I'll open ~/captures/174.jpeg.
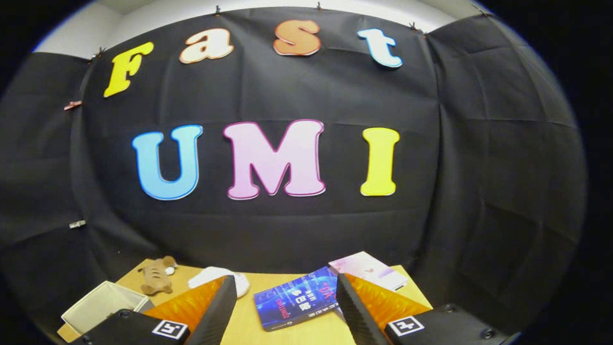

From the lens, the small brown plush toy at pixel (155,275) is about 51 cm away.
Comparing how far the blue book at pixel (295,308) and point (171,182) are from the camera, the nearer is the blue book at pixel (295,308).
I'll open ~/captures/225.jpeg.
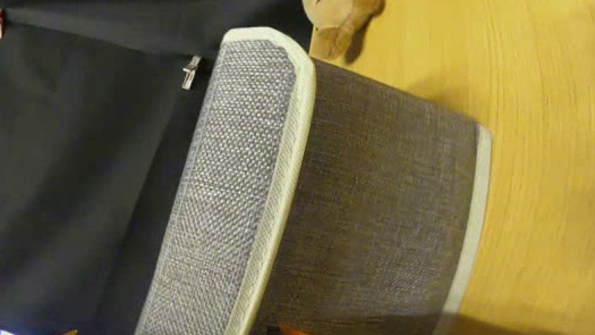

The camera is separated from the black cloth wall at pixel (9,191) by 80 cm.
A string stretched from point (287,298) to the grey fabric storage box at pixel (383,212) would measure 6 cm.
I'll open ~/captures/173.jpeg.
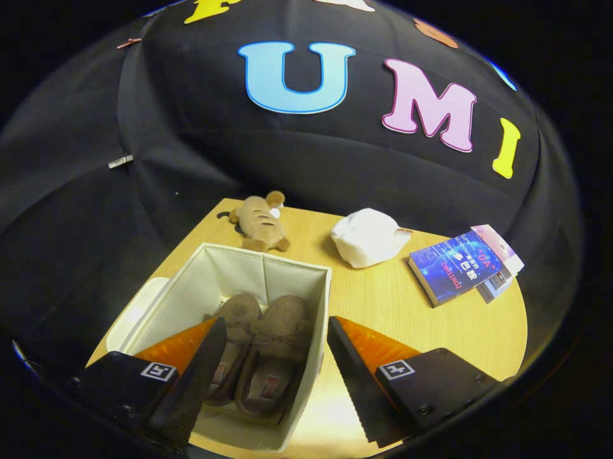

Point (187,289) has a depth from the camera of 25 cm.
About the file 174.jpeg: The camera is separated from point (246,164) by 73 cm.
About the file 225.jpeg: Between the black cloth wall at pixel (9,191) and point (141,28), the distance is 66 cm.
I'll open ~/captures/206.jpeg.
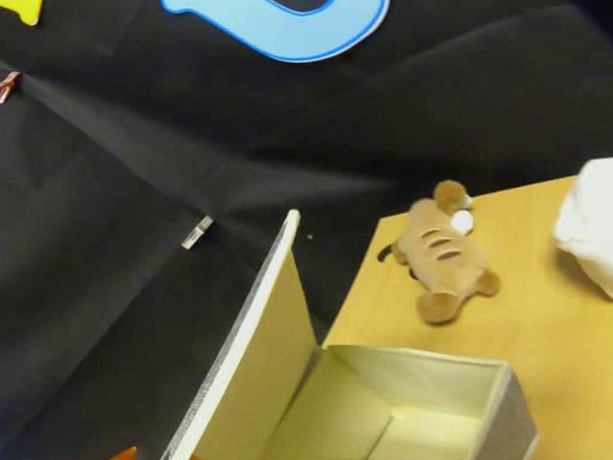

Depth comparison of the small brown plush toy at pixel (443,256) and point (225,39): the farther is point (225,39).
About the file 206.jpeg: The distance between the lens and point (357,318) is 63 cm.
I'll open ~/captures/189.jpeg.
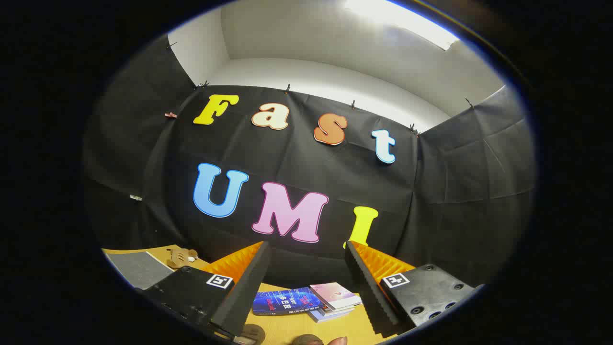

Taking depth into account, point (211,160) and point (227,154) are 11 cm apart.
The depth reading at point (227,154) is 82 cm.
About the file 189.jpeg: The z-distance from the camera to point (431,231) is 71 cm.
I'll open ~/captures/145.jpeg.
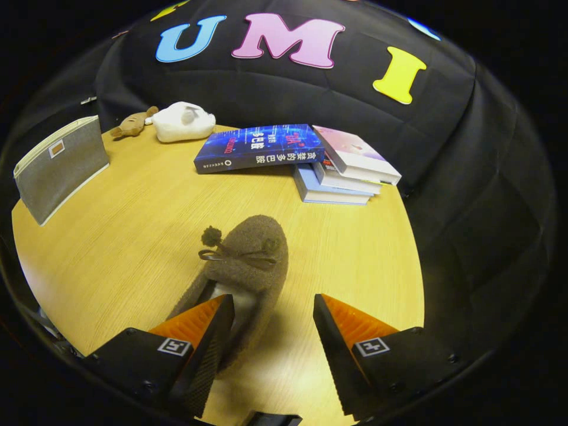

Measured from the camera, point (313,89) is 52 cm away.
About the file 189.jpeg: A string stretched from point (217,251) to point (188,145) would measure 79 cm.
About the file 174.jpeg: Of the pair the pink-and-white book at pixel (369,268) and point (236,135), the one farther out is point (236,135).
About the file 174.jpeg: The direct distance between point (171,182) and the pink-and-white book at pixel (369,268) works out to 80 cm.
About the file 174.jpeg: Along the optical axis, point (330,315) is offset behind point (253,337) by 10 cm.
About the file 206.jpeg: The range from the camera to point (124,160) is 88 cm.
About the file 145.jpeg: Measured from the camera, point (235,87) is 54 cm away.
